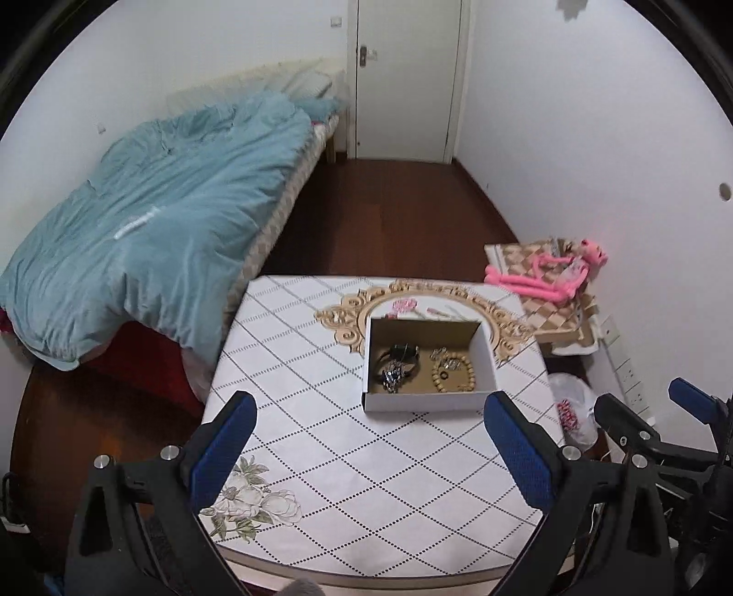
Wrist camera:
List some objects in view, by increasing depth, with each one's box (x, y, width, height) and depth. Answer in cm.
white cardboard box: [362, 318, 136, 94], 44.4 cm
white plastic bag: [548, 373, 50, 79], 68.2 cm
pink plush toy: [484, 239, 123, 65], 75.4 cm

